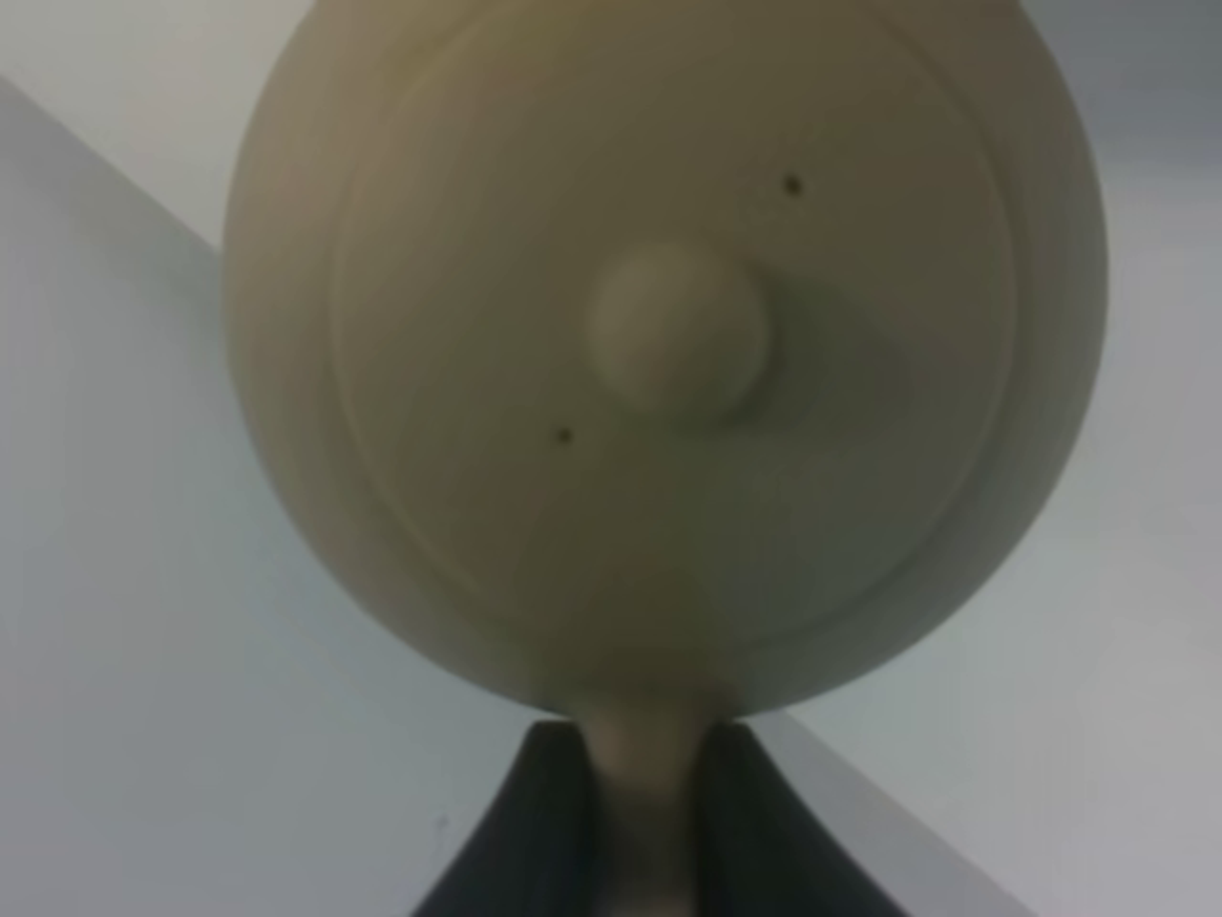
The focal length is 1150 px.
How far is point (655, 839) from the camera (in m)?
0.105
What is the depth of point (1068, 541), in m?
0.278
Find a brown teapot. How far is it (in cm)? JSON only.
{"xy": [669, 344], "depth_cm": 9.6}
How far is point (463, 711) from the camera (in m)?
0.379
